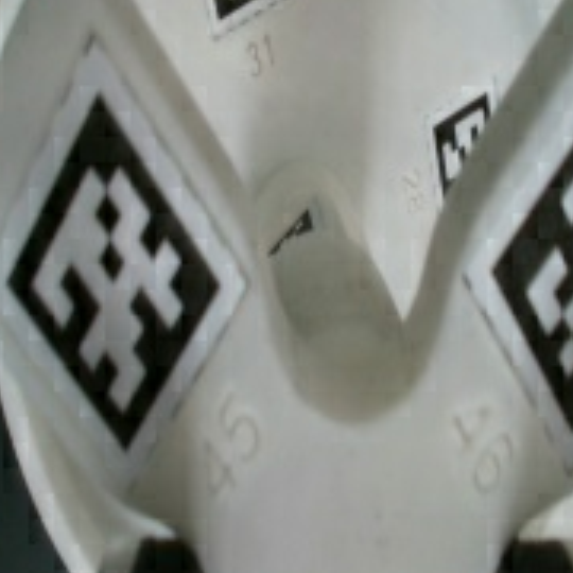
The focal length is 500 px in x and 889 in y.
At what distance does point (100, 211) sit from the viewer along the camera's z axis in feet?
0.21

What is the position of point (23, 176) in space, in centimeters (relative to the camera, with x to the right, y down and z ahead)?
(-3.2, -0.7, 6.3)

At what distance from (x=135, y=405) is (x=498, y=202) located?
50 mm

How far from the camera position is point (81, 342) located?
0.07m

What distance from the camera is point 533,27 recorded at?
0.17 meters

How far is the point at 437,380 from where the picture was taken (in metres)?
0.07

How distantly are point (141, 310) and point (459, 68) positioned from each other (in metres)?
0.14

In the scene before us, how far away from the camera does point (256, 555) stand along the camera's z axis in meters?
0.07

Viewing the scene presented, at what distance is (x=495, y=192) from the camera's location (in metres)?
0.06

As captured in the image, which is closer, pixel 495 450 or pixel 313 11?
pixel 495 450

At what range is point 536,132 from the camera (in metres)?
0.06

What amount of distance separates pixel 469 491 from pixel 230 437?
3.5 cm

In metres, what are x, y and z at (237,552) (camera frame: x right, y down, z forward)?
(-0.007, 0.022, 0.074)

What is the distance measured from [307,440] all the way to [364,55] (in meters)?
0.12

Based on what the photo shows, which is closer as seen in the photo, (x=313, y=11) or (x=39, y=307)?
(x=39, y=307)

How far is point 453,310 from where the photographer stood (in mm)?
66

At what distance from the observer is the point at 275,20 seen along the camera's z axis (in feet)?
0.55

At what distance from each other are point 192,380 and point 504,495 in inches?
1.80

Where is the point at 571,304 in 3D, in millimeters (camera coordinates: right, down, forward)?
(38, 1, 65)

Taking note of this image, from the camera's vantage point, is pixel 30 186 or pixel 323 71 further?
pixel 323 71
